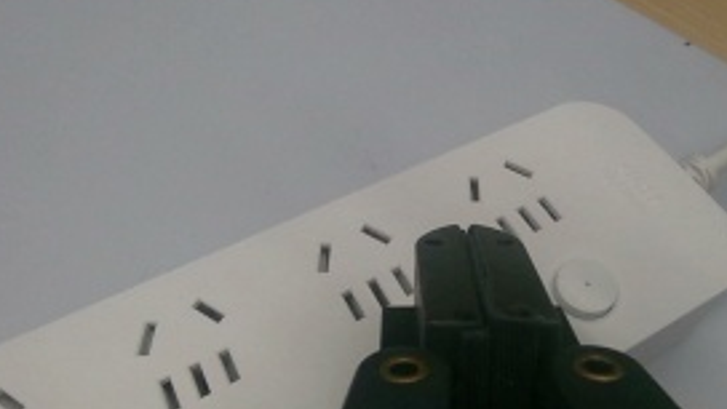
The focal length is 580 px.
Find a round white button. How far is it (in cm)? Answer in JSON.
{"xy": [586, 290], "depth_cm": 13.0}
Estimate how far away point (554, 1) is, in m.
0.237
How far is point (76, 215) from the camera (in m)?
0.177
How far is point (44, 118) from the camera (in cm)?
19.7
